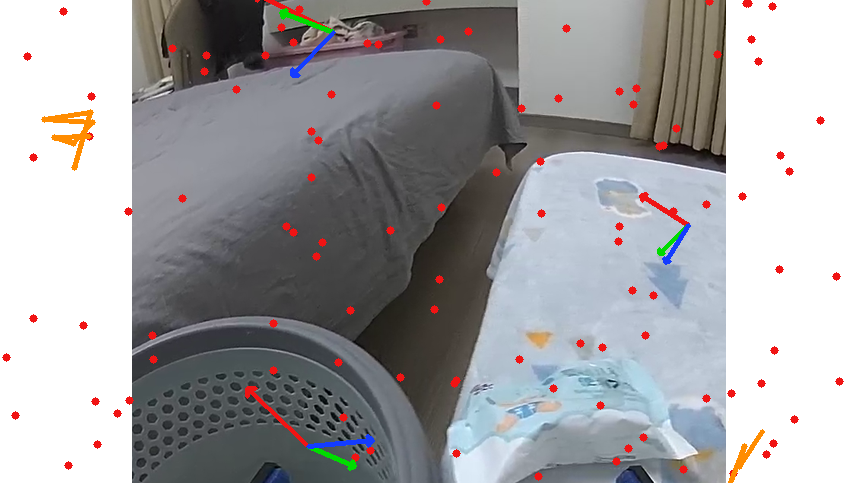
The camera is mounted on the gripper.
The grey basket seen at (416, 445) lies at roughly 0.189 meters from the camera.
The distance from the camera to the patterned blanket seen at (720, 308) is 0.282 meters.
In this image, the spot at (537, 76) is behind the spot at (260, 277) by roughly 1.534 meters.
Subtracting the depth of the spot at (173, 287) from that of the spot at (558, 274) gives -0.055 meters.
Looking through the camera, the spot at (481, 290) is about 1.098 meters away.
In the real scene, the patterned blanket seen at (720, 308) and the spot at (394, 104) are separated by 0.623 meters, point to point.
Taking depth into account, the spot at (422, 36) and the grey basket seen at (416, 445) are 2.757 meters apart.
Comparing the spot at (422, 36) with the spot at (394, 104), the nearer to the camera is the spot at (394, 104).
